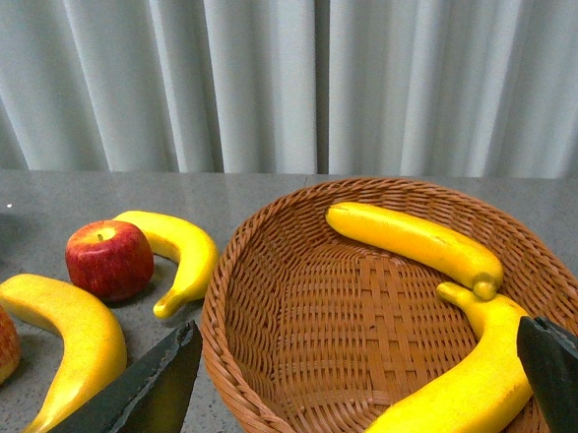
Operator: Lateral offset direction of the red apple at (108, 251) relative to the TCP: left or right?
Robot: Left
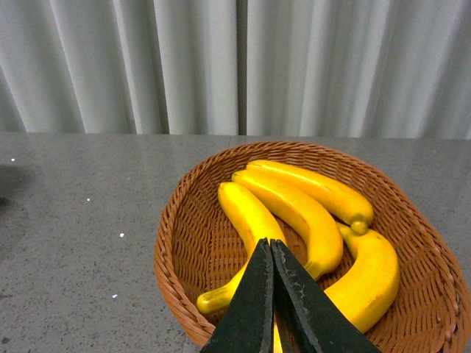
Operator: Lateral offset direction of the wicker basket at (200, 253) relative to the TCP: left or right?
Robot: Left
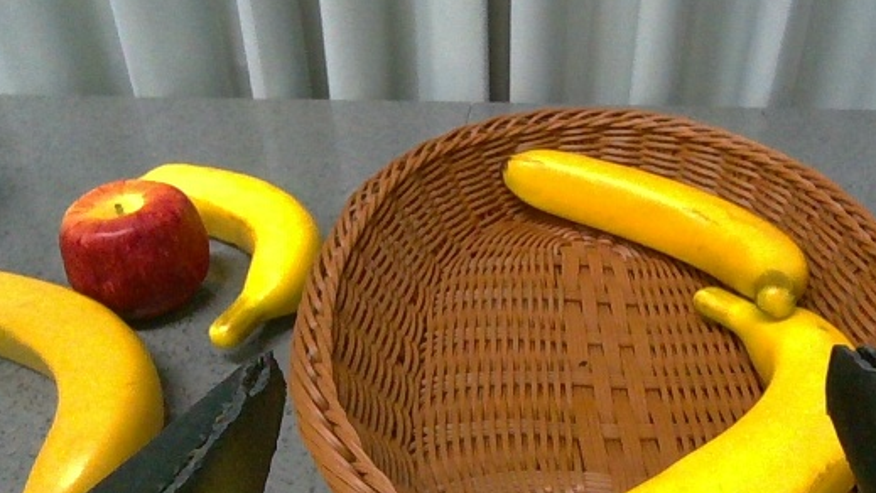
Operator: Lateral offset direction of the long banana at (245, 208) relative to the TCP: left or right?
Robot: Left
